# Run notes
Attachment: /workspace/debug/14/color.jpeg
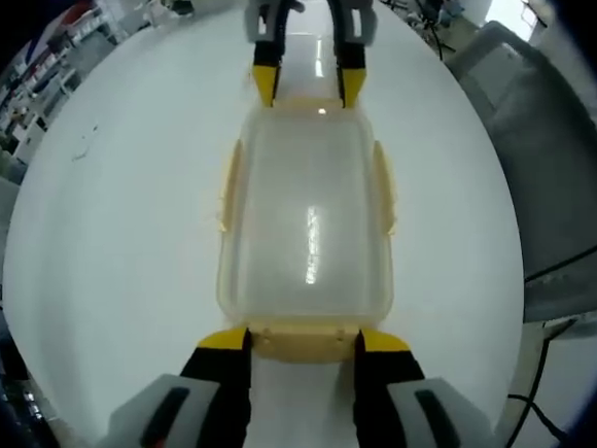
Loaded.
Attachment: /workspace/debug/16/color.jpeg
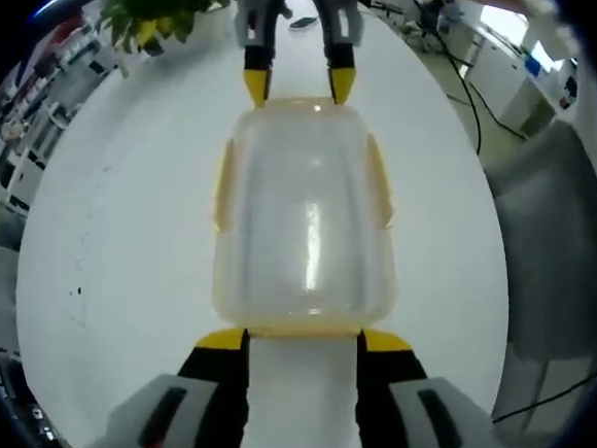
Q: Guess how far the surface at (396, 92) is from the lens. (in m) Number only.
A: 0.280
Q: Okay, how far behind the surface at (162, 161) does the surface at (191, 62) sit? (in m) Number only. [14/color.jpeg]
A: 0.072
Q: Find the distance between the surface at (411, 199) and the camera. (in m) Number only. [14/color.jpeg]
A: 0.156
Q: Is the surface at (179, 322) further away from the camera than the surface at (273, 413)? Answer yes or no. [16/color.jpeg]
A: yes
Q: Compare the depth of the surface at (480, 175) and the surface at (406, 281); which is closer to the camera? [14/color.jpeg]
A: surface at (406, 281)
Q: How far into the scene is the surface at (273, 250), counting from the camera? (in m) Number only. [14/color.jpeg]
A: 0.134
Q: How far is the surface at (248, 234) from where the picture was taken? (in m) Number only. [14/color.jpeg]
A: 0.138
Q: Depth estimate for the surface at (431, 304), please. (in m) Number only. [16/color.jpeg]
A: 0.170
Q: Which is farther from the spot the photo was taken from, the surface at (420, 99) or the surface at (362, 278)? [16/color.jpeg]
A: surface at (420, 99)
